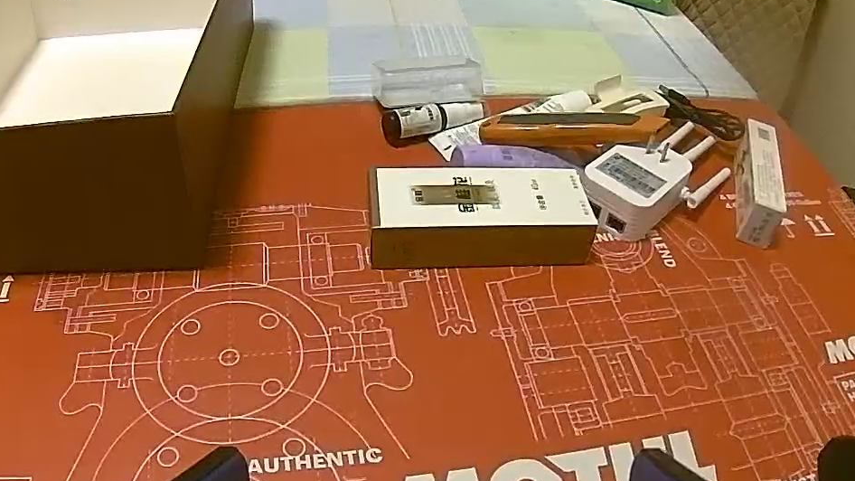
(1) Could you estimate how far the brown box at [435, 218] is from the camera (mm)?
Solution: It's about 411 mm away.
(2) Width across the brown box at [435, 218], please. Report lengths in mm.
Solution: I'd put it at 67 mm.
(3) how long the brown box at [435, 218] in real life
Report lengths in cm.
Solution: Probably 14.2 cm.
